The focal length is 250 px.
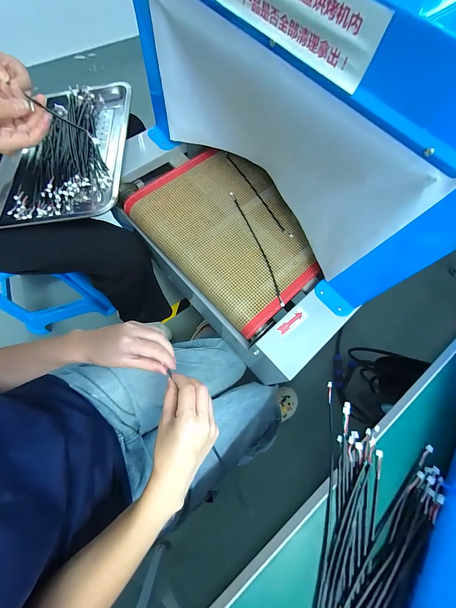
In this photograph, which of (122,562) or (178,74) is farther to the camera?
(178,74)

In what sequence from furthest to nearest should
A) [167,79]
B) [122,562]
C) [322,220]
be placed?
[167,79] → [322,220] → [122,562]

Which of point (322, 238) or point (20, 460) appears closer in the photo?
point (20, 460)

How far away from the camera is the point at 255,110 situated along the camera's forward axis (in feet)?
1.31

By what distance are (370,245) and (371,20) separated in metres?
0.23

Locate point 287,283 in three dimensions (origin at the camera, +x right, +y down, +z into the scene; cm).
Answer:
(12.1, -4.2, 50.0)

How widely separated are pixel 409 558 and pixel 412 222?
1.160 feet

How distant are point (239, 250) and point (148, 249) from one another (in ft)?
0.79

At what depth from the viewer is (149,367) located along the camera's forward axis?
0.33m

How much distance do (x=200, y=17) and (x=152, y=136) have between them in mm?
286

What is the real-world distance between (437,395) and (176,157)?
2.232 feet

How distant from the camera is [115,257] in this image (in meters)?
0.59

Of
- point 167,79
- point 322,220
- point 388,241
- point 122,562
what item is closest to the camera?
point 122,562

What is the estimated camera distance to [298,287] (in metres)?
0.49

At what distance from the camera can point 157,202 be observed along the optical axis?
53.7 cm

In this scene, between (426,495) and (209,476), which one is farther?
(209,476)

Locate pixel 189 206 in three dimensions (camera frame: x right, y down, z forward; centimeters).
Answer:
(-8.5, -21.5, 54.6)

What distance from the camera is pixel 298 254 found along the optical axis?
524 mm

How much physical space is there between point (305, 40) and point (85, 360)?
44.8 centimetres

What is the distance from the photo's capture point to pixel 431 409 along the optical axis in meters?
0.33

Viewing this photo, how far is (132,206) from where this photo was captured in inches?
20.71

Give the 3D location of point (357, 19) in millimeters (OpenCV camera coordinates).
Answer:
(118, -259, 226)

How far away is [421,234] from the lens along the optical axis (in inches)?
11.88
